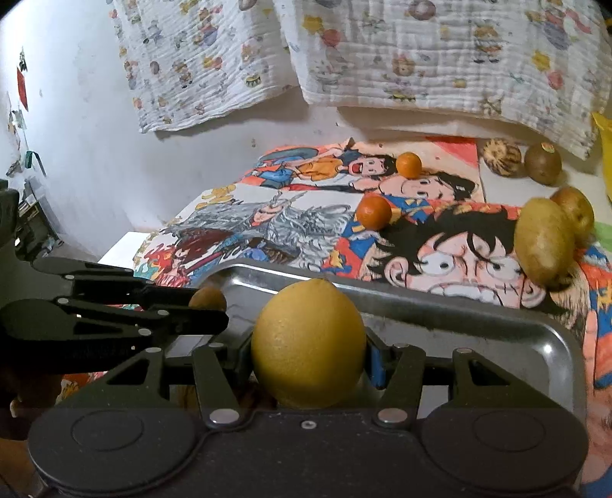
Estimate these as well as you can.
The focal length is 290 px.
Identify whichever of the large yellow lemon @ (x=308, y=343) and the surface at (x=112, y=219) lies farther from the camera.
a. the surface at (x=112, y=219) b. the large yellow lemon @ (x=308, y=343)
a.
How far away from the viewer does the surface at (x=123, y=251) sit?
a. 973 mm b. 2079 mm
a.
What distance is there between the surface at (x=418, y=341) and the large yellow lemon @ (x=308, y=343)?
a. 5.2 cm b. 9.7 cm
b.
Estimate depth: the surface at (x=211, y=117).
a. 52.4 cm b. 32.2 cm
a.
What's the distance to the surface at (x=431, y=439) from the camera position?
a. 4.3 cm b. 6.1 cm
a.
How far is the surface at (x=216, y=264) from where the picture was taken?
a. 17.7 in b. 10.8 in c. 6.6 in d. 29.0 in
b.
